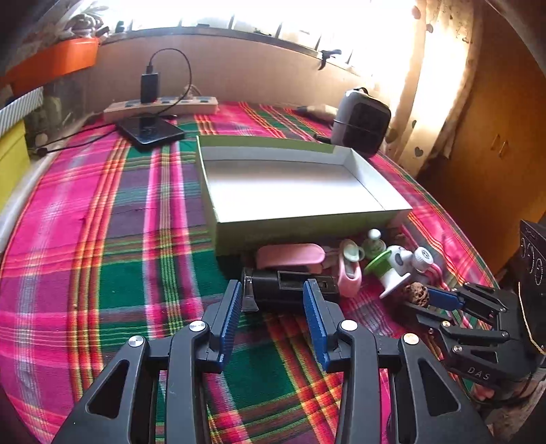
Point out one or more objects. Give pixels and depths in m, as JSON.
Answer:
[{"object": "pink clip", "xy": [349, 273], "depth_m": 0.150}]

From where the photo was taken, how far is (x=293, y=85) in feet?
1.759

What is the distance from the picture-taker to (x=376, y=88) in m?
0.496

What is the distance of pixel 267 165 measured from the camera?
0.860ft

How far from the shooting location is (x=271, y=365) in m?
0.109

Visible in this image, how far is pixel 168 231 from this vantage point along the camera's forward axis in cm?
15.6

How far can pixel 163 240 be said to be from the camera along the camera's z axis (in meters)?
0.150

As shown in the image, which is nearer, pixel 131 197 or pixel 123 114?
pixel 131 197

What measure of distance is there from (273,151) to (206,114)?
220 millimetres

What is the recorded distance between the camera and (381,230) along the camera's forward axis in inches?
9.05

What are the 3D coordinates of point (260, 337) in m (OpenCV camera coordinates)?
(-0.008, 0.066, 0.120)

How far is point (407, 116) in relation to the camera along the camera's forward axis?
0.458 metres

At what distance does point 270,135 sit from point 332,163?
12.0 centimetres

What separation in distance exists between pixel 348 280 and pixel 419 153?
0.988 m

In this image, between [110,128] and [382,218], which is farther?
[110,128]

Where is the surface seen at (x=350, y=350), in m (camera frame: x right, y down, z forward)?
(0.029, 0.045, 0.067)

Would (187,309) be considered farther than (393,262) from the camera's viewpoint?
No

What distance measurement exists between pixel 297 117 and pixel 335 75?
10.30 inches
